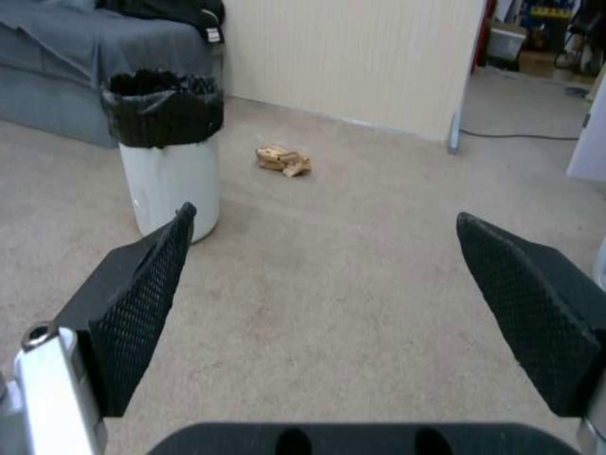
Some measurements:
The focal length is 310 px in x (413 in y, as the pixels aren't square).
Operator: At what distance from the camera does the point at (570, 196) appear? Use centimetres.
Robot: 113
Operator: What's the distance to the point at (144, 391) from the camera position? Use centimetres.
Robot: 46
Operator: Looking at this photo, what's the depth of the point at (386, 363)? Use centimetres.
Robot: 53
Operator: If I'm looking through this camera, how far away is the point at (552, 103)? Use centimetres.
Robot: 243
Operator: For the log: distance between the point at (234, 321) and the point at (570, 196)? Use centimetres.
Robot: 126
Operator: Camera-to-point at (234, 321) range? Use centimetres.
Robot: 57
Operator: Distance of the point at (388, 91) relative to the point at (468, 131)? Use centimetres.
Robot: 50
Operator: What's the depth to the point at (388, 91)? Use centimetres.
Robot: 147
